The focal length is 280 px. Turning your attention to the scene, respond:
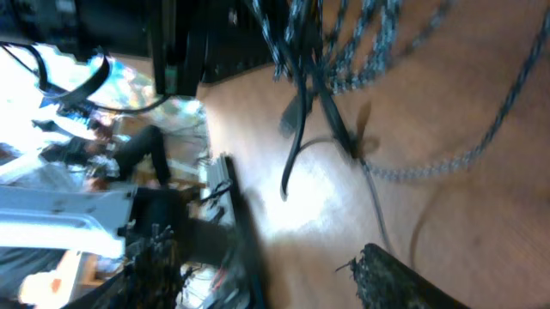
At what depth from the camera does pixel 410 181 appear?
26.4cm

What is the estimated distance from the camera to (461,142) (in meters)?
0.241

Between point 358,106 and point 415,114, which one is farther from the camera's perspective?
point 358,106

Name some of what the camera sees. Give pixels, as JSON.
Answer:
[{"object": "blurred cables", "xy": [345, 69]}]

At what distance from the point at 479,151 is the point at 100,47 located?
0.281 meters

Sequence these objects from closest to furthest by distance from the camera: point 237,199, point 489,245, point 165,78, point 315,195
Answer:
1. point 165,78
2. point 489,245
3. point 315,195
4. point 237,199

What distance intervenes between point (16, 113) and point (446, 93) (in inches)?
104.11

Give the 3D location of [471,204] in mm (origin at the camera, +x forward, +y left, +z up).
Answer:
(219, -158, -40)

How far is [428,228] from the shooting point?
0.236 meters

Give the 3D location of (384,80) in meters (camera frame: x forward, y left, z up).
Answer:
(0.332, -0.134, 0.088)

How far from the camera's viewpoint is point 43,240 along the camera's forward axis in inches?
11.20

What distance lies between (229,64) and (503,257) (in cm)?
22.8

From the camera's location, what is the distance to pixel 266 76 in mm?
564

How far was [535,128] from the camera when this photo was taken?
0.206 m

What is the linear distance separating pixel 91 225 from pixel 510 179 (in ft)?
1.240

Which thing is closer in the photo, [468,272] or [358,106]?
[468,272]

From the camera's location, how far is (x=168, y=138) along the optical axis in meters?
2.548

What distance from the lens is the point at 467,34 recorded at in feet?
0.898
